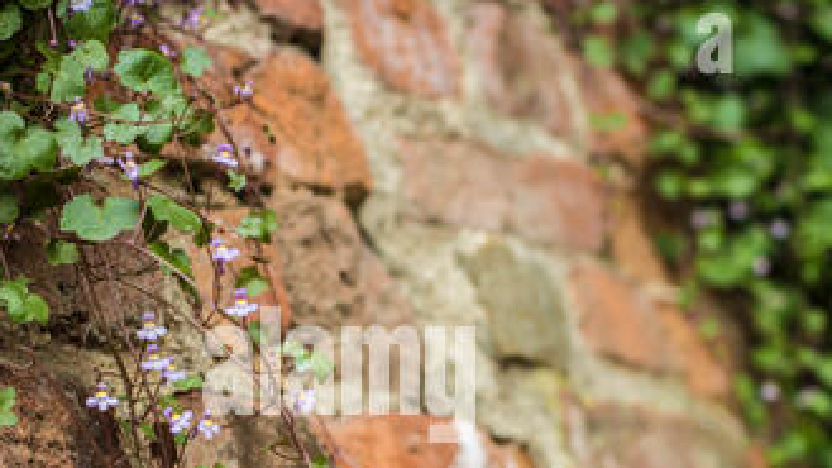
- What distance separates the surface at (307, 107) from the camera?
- 81.4 centimetres.
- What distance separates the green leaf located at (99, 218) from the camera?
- 64.2 centimetres.
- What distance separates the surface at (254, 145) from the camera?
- 76.9 centimetres.
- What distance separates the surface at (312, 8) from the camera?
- 83.5 centimetres.
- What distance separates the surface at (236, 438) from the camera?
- 72.0 centimetres.
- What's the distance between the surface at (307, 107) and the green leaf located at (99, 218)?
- 19.8 centimetres.
